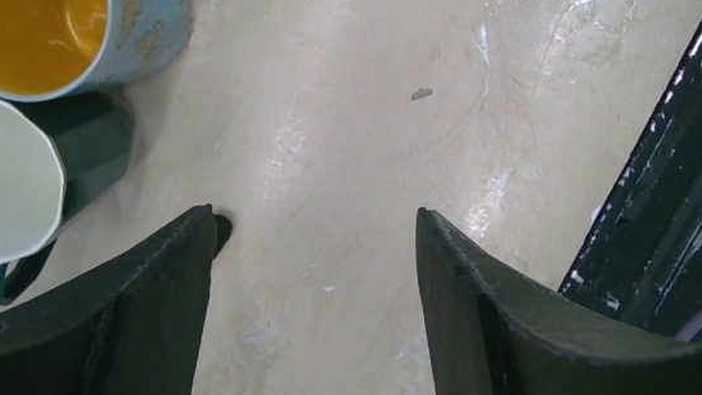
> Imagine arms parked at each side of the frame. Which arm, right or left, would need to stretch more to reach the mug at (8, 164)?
right
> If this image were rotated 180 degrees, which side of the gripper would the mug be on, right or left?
right
